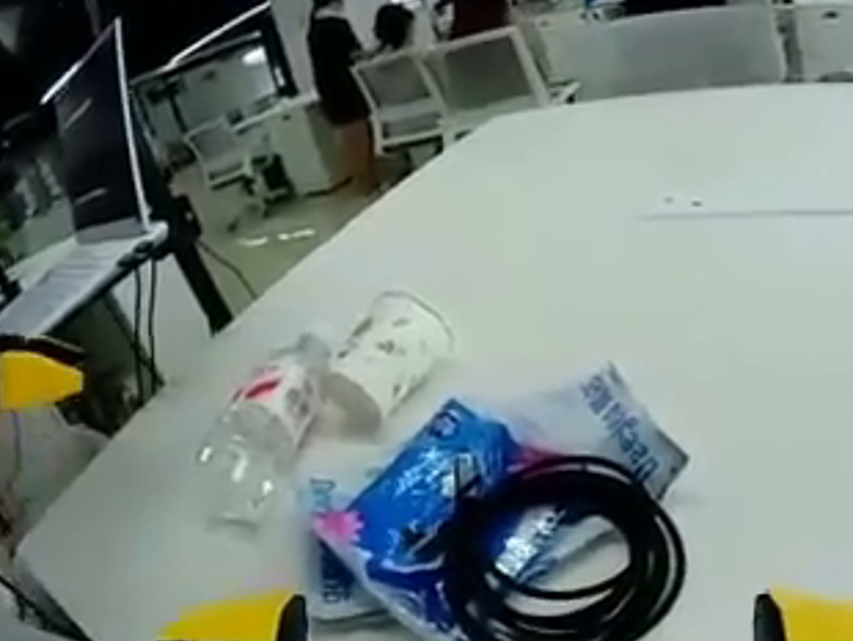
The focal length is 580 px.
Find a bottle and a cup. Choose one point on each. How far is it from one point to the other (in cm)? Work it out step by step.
Bottle: at (246, 460), depth ≈ 37.6 cm
Cup: at (392, 350), depth ≈ 39.4 cm
Offset across the image ≈ 13.2 cm
Depth offset = 39.4 − 37.6 = 1.8 cm
Distance = √(offset across the image² + depth offset²) = √(13.2² + 1.8²) = 13.3 cm
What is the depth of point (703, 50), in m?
1.08
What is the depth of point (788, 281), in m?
0.42
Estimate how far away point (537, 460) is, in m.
0.31
